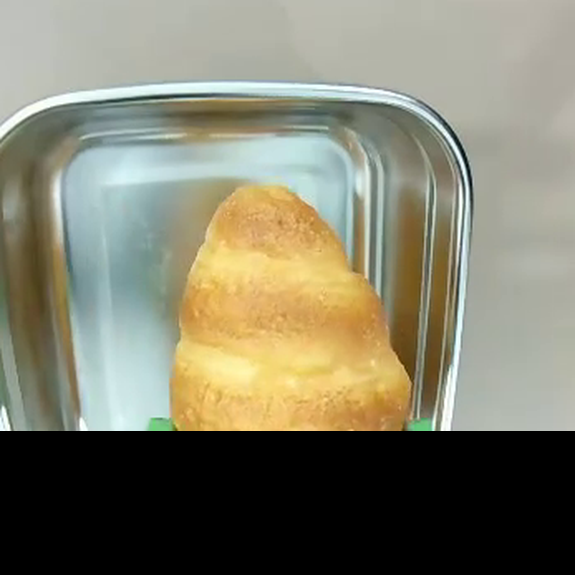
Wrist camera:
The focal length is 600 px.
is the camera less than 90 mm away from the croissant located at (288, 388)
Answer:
nope
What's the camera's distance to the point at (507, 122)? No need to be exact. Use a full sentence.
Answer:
From where the picture was taken, the point at (507, 122) is about 210 mm away.
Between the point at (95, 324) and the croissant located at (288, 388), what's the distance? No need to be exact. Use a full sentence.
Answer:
The croissant located at (288, 388) lies at a distance from the point at (95, 324) of about 102 mm.
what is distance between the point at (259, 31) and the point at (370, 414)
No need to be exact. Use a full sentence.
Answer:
Going straight from the point at (259, 31) to the point at (370, 414) covers 124 mm.
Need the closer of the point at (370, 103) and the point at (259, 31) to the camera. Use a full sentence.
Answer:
Looking at the point at (370, 103) and the point at (259, 31), the camera sits closer to the point at (370, 103).
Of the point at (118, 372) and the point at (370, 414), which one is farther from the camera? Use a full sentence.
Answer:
Given the point at (370, 414) and the point at (118, 372), the farther one from the lens is the point at (118, 372).
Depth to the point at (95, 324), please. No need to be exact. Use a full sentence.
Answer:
The distance from the camera to the point at (95, 324) is 194 mm.
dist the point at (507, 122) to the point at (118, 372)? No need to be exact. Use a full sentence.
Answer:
Measured in 3D, the distance from the point at (507, 122) to the point at (118, 372) is 166 mm.
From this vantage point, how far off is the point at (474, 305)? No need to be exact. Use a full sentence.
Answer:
From the viewpoint of this photo, the point at (474, 305) is 220 mm away.
